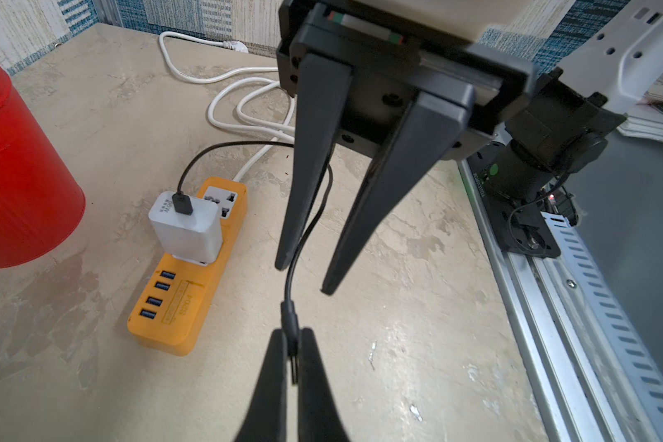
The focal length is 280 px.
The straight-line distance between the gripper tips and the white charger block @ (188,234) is 15.0 cm.
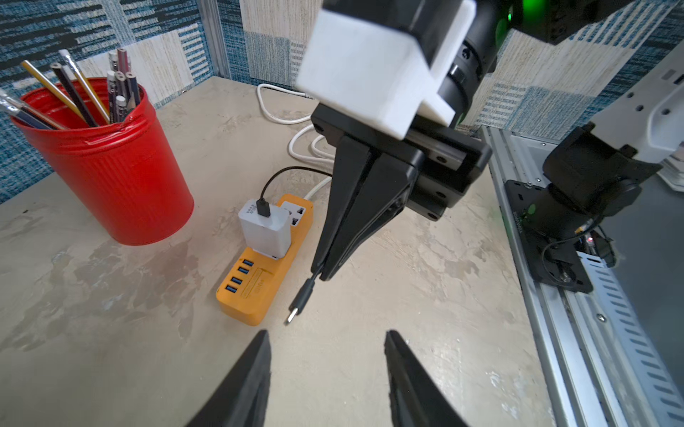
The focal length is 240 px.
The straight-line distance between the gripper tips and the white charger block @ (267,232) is 16.9 cm.
